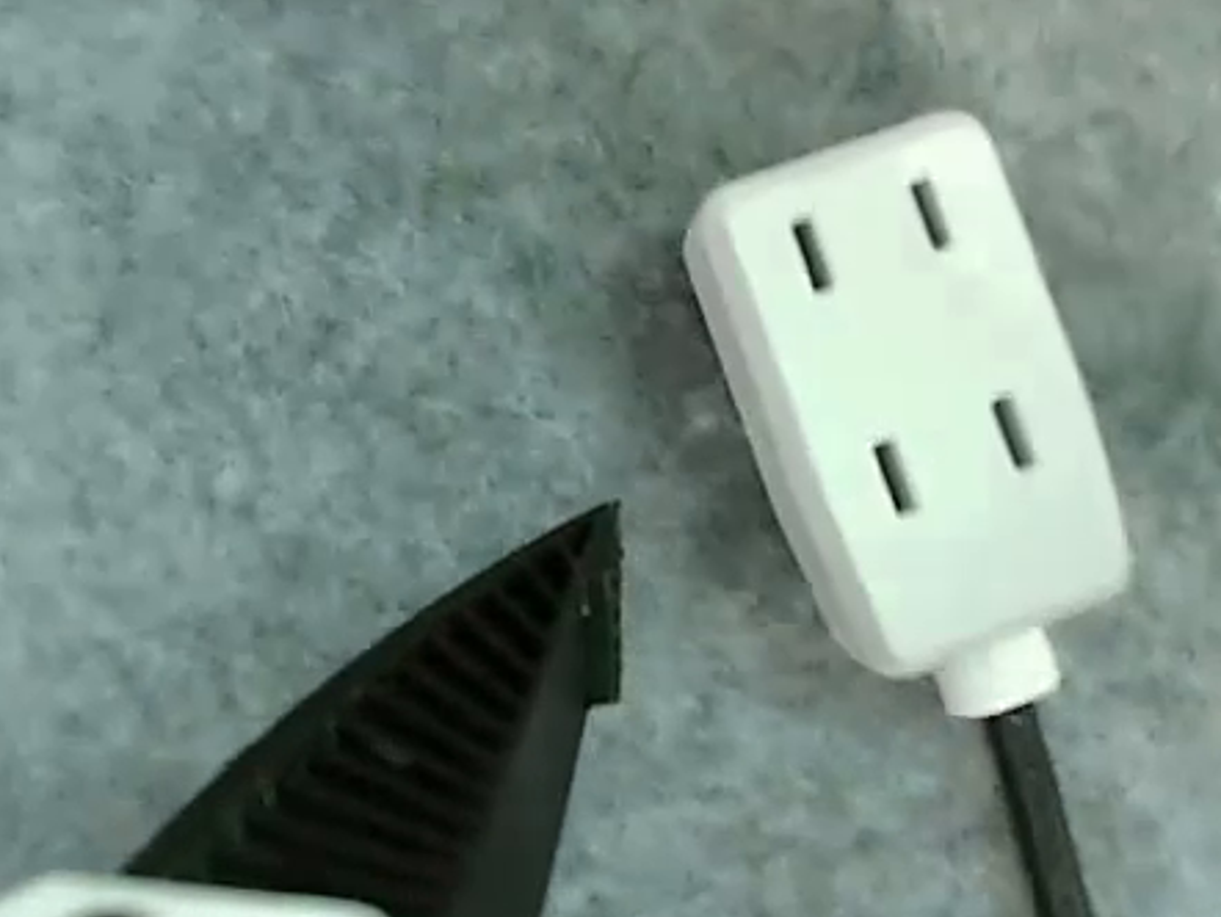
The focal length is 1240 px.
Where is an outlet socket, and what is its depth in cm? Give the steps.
Pixel: (899, 377)
Edges: (820, 154), (1027, 710)
Size in the image = √((1027 − 820)² + (710 − 154)²) = 593 px
Actual size ≈ 5.2 cm
Depth = focal length × actual size / size in the image = 1240 × 5.2 / 593 = 10.9 cm
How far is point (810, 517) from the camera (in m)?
0.11
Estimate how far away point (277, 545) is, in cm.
12.1
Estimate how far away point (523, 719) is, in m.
0.10
